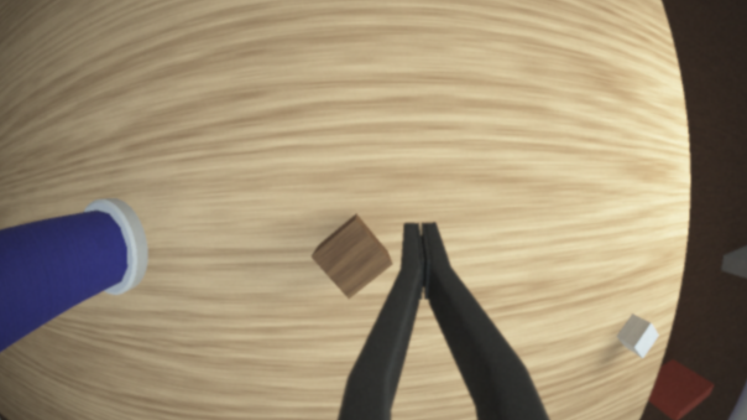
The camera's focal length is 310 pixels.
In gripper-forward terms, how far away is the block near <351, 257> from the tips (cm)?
4.9 cm.
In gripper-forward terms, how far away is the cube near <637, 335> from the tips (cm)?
4.3 cm.
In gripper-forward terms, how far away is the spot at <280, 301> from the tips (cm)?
6.0 cm.
